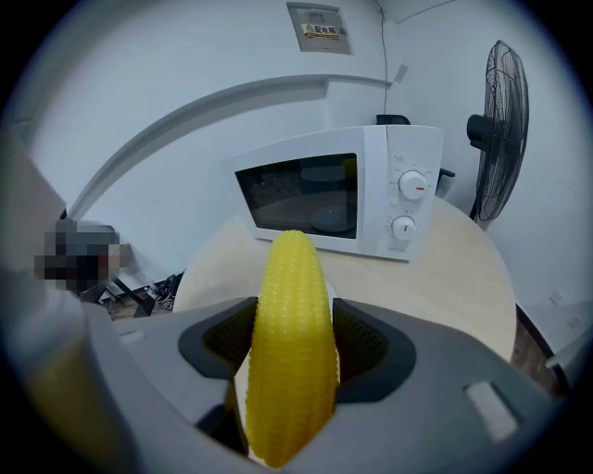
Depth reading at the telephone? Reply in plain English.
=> No telephone in view, so I can't say.
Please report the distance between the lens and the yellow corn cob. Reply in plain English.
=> The depth is 2.4 in.
